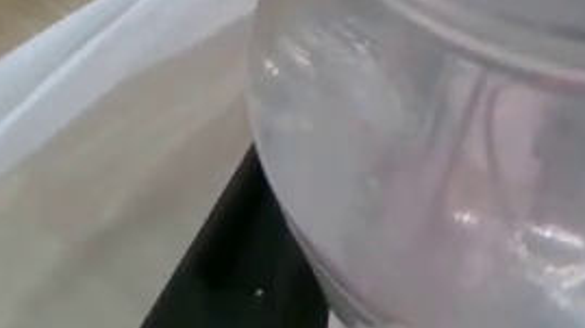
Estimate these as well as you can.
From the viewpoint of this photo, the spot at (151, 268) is 29.2 cm away.
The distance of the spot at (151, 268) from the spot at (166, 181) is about 3.4 cm.
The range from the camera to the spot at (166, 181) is 30.1 cm.
